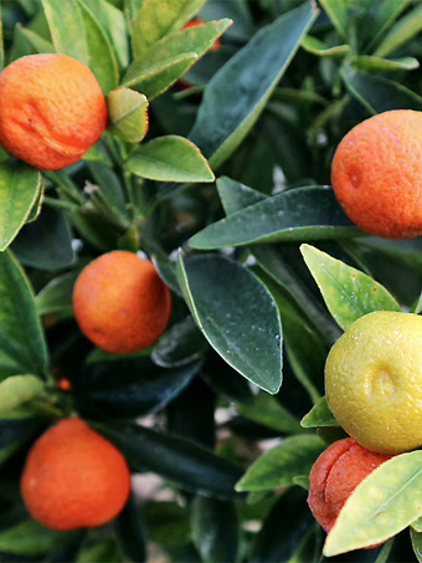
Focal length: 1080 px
What's the camera depth reading for the ripe orange citrus fruit at x=75, y=477 in cm? A rough figure will do.

40 cm.

how wide the ripe orange citrus fruit at x=75, y=477 is in cm? A rough figure will do.

4 cm.

